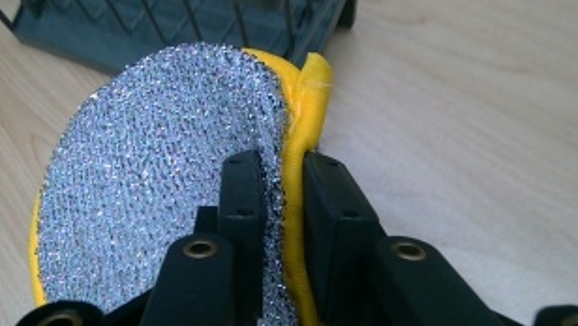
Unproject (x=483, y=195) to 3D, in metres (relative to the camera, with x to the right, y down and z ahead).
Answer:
(0.095, 0.016, 0.211)

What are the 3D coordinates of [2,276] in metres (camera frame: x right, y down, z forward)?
(-0.162, 0.064, 0.213)

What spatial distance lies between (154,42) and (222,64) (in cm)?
14.6

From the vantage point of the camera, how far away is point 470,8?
266mm

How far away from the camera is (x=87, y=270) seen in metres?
0.118

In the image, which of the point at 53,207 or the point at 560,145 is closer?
the point at 53,207

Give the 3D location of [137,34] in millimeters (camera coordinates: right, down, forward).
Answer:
(-101, -86, 265)

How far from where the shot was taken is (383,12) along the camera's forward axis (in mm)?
271

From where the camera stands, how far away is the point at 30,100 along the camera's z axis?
26.8cm

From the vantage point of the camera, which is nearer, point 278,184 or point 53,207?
point 278,184

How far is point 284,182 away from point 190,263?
0.045m

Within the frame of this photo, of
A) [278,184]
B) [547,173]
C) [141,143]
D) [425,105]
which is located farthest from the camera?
[425,105]

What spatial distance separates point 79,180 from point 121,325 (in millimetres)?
92

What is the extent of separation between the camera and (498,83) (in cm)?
23.8

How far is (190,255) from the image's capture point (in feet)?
0.224

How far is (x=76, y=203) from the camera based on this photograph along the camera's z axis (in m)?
0.133

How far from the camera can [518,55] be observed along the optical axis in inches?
9.68

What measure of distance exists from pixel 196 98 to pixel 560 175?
18.2 centimetres

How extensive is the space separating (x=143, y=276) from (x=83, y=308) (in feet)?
0.176

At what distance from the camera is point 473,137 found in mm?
225

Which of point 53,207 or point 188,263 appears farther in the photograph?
point 53,207

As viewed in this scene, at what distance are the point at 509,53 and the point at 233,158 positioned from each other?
0.210 metres

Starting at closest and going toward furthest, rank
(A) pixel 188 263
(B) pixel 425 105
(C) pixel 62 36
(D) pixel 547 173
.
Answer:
(A) pixel 188 263 → (D) pixel 547 173 → (B) pixel 425 105 → (C) pixel 62 36
